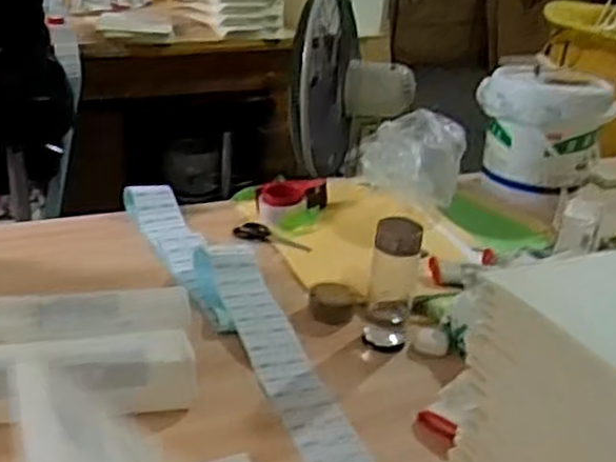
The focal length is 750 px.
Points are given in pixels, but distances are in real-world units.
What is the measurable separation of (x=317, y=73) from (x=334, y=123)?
0.122m

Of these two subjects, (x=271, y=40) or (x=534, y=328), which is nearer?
(x=534, y=328)

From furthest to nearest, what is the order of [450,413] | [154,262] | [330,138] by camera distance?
[330,138] → [154,262] → [450,413]

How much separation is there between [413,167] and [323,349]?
43.8cm

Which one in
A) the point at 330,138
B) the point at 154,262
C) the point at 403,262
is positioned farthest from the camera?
the point at 330,138

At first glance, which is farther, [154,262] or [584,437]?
[154,262]

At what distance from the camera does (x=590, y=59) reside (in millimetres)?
2410

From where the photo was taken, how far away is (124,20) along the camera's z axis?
258.9cm

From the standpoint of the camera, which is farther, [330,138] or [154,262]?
[330,138]

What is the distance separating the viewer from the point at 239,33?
2750 mm

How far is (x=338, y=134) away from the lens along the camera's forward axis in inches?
66.28

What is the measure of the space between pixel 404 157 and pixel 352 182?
154 mm

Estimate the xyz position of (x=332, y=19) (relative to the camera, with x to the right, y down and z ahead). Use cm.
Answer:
(5.1, -44.6, 159.1)

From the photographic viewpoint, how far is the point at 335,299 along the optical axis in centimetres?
112.3

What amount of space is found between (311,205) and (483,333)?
701 millimetres

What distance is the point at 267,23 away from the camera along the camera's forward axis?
9.256ft

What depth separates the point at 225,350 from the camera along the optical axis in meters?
1.029

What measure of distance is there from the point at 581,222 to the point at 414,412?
0.563 metres

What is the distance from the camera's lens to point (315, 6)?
1.533m

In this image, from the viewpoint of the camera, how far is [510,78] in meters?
1.566

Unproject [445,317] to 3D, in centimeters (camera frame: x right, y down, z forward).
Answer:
(20.0, 12.6, 110.0)

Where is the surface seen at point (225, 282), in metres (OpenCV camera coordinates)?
(-0.128, 0.081, 1.165)

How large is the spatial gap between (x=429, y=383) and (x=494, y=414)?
25.9 centimetres
